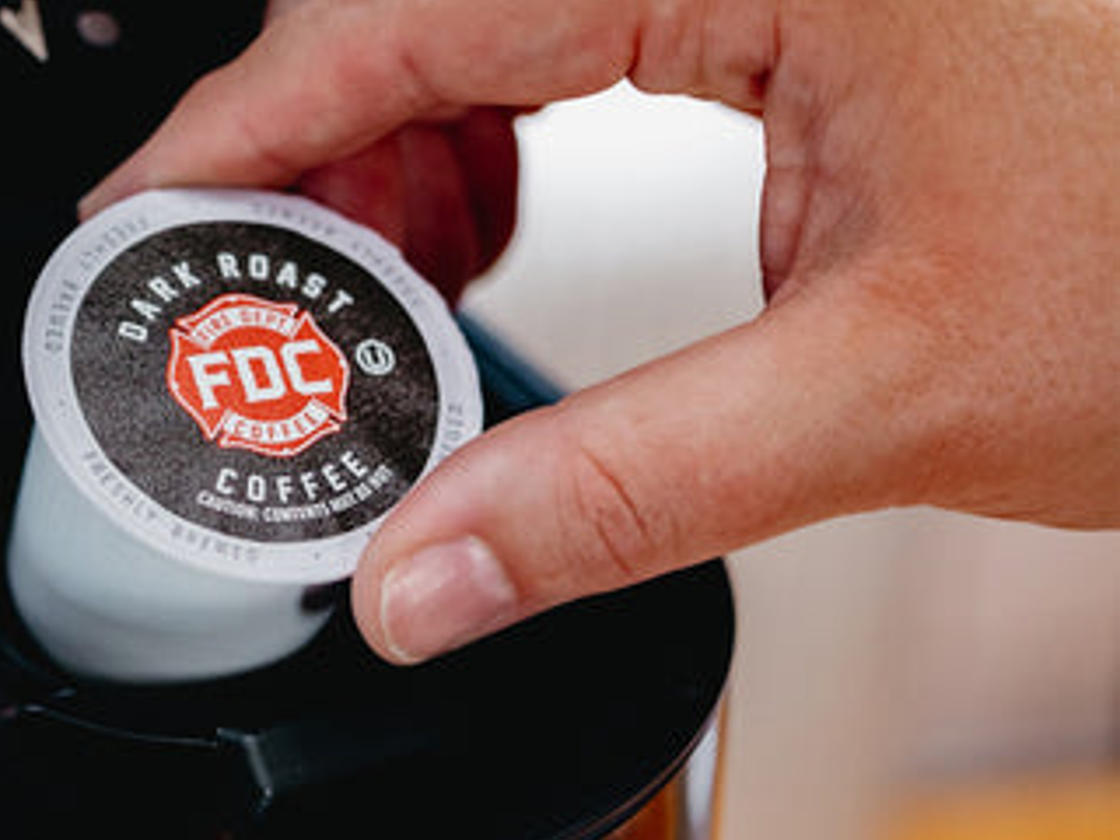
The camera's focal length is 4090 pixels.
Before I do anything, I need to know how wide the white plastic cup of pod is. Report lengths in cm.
5.5 cm.
